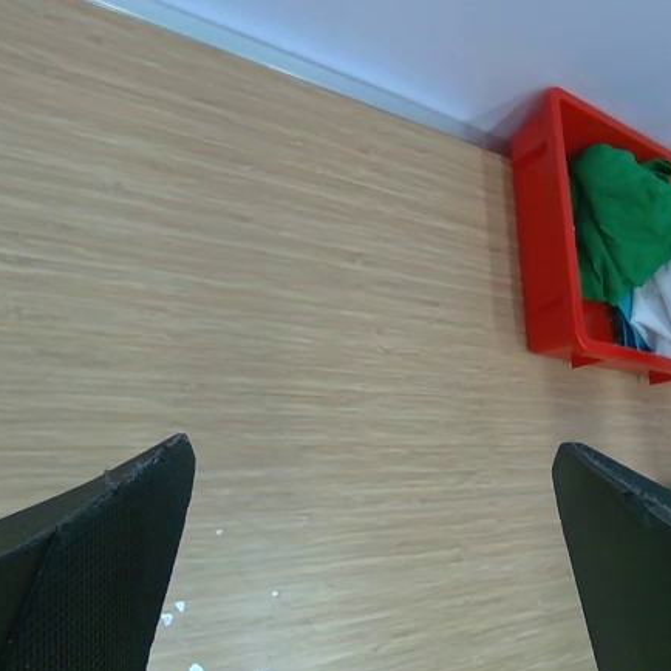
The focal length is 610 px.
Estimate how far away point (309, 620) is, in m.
0.433
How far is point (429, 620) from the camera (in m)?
0.490
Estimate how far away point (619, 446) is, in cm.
68.3
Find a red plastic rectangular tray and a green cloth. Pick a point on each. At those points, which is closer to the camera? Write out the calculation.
Red plastic rectangular tray: pixel (569, 325), depth ≈ 57.4 cm
Green cloth: pixel (634, 220), depth ≈ 66.2 cm
Depths: 57.4 < 66.2
Answer: red plastic rectangular tray
